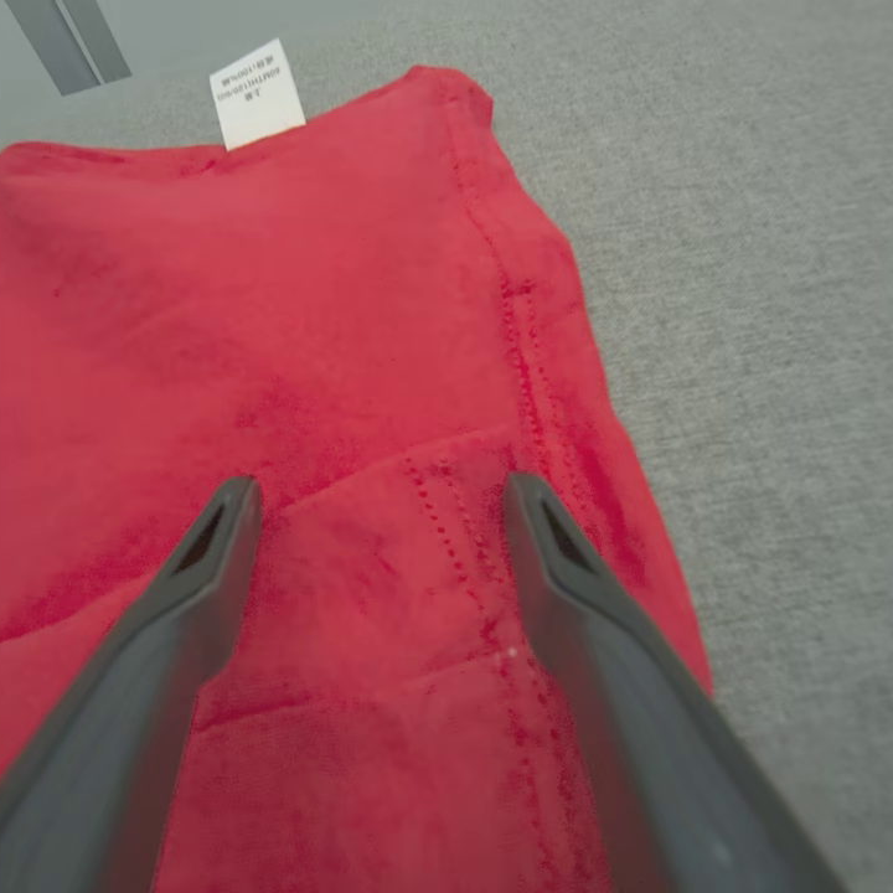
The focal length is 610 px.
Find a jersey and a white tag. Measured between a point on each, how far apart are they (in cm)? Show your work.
Jersey: pixel (184, 310), depth ≈ 14.5 cm
White tag: pixel (258, 94), depth ≈ 19.2 cm
Difference in the image plane ≈ 7.9 cm
Depth difference = 19.2 - 14.5 = 4.7 cm
Total distance = sqrt(difference in the image plane^2 + depth difference^2) = sqrt(7.9^2 + 4.7^2) = 9.2 cm
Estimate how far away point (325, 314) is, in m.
0.141
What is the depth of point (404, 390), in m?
0.127
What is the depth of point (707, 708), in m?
0.065
